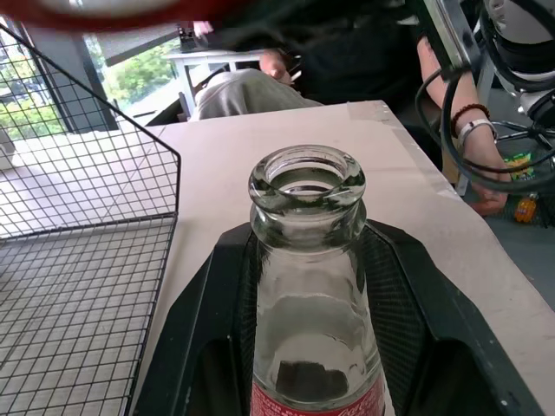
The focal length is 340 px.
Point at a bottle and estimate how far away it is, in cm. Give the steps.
Location: (318, 272)
Edge pixels: (259, 281), (365, 280)
Size in the image = √((365 - 259)² + (281 - 280)²) = 106 px
Physical size ≈ 2.8 cm
Distance = focal length · physical size / size in the image = 340 · 2.8 / 106 = 9.0 cm
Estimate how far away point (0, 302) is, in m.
0.291
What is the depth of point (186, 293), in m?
0.068
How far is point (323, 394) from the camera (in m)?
0.096
